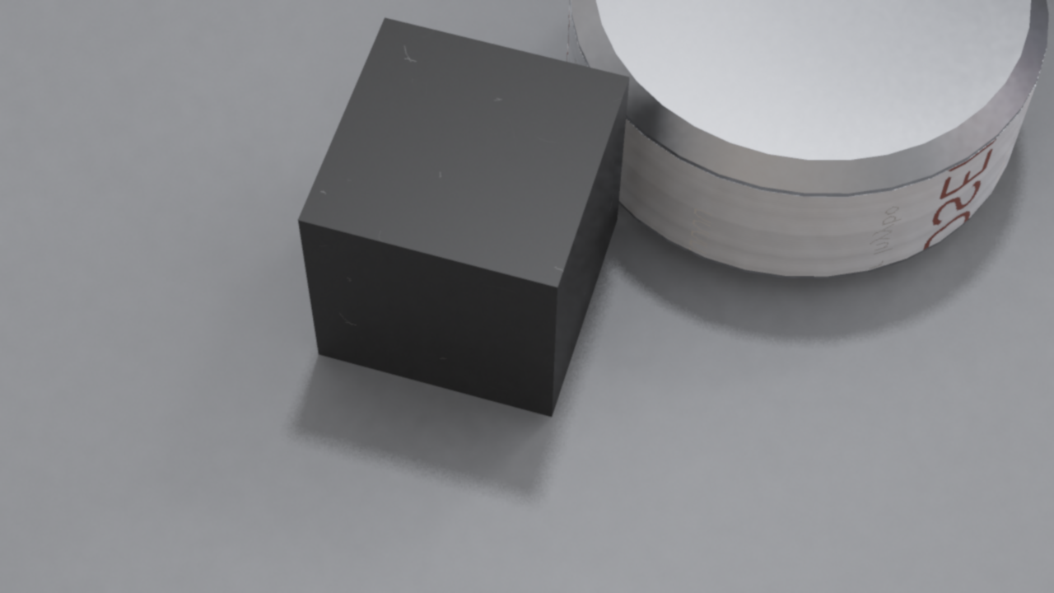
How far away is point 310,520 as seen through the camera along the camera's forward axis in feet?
1.141

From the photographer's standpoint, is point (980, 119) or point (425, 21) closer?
point (980, 119)

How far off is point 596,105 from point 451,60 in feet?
0.084

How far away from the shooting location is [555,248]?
32.5cm

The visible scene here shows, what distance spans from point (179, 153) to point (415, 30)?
2.48 inches

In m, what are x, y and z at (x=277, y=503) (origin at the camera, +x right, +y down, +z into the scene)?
(-0.042, 0.035, 0.349)

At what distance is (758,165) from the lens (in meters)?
0.346

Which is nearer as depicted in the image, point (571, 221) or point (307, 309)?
point (571, 221)

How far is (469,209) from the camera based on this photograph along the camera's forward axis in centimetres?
32.9

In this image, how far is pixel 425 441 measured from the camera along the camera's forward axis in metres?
0.356

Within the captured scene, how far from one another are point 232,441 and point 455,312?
48mm

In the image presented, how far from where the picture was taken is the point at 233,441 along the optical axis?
0.355 meters

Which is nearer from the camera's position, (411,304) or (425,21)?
(411,304)

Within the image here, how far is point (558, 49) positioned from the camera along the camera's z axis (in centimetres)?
40.0

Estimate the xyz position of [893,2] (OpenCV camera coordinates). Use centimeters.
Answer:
(6.4, -5.1, 36.2)

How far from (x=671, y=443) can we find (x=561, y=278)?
0.153ft

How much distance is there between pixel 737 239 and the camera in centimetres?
36.2
